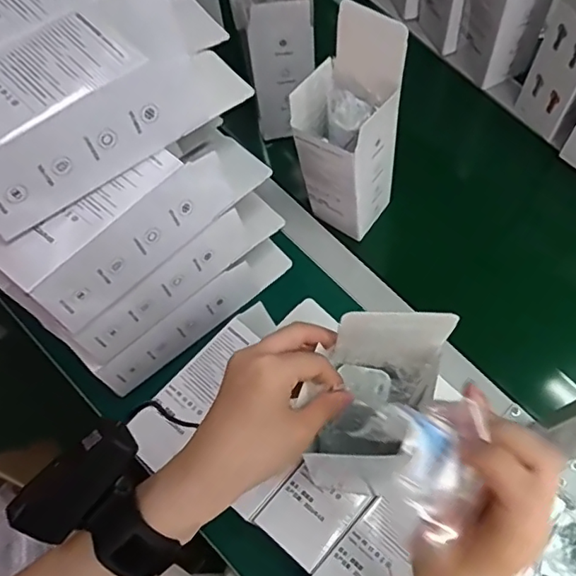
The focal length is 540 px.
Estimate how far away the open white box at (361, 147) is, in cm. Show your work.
Edges: (357, 2), (333, 227)
Physical span ~ 23.8 cm
Span in pixels = sqrt((357 - 333)**2 + (227 - 2)**2) = 226 px
Depth = focal length * physical span / span in pixels = 540 * 23.8 / 226 = 56.9 cm
